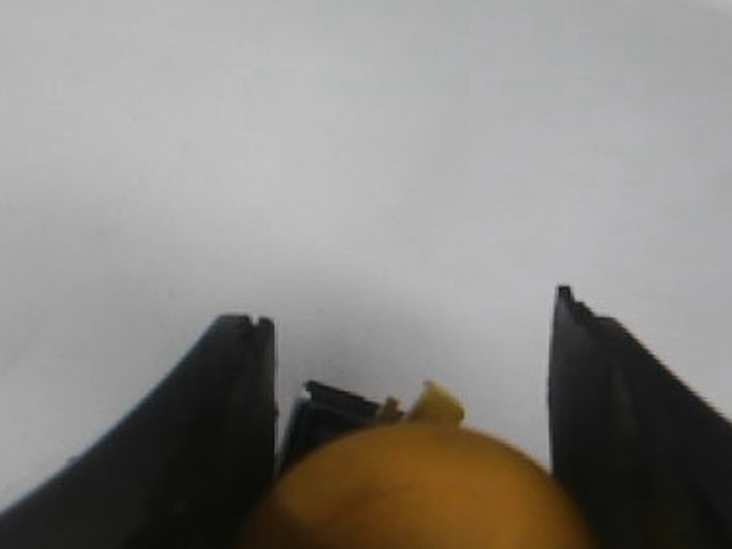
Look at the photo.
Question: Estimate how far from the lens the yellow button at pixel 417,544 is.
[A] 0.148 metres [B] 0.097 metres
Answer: [B] 0.097 metres

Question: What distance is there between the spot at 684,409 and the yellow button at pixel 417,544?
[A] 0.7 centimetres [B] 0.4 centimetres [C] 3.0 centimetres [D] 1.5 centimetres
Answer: [C] 3.0 centimetres

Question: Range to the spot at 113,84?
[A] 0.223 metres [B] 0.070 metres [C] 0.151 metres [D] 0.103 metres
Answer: [A] 0.223 metres

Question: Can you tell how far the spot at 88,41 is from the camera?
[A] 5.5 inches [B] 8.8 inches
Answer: [B] 8.8 inches

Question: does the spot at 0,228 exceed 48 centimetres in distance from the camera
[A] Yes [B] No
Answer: [B] No

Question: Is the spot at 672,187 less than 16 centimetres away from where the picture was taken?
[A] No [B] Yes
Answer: [A] No

